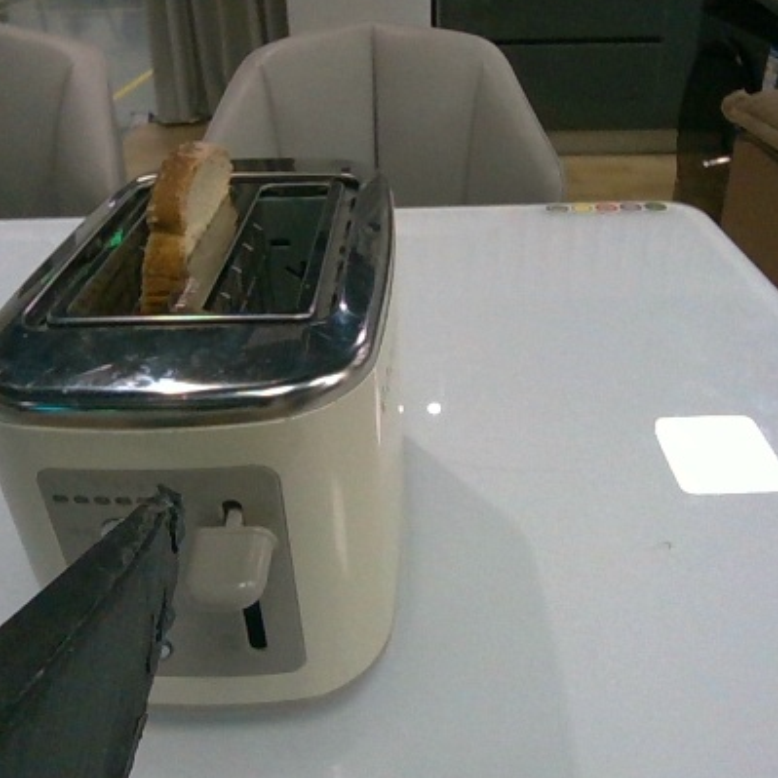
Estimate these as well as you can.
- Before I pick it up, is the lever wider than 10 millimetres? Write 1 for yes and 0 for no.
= 1
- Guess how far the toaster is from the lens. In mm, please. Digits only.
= 253
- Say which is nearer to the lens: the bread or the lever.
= lever
